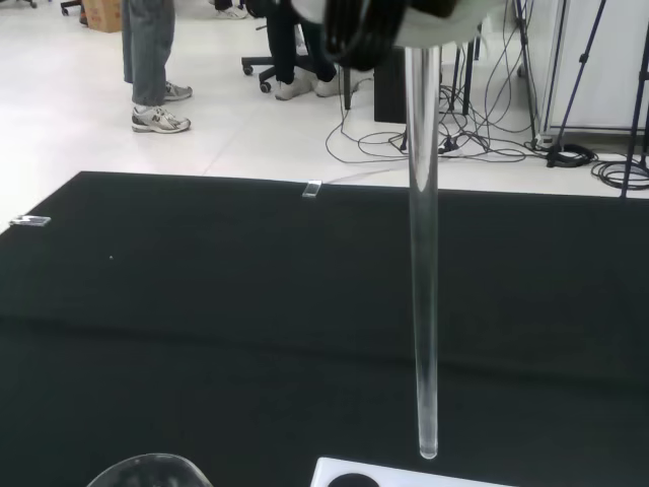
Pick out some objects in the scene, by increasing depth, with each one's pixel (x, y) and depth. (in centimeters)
black cable: [611, 174]; 257.4 cm
black tripod: [585, 156]; 270.1 cm
black cable: [474, 128]; 305.9 cm

